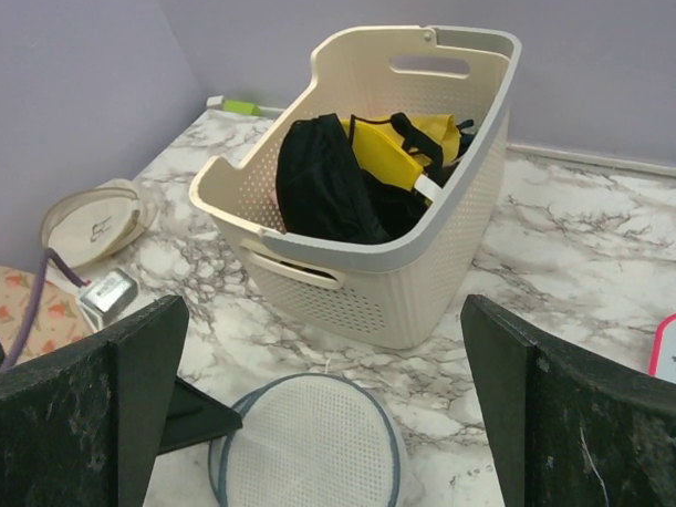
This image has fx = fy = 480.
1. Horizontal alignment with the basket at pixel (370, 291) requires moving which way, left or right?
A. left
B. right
B
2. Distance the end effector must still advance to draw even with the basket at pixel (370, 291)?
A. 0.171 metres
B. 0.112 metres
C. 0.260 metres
A
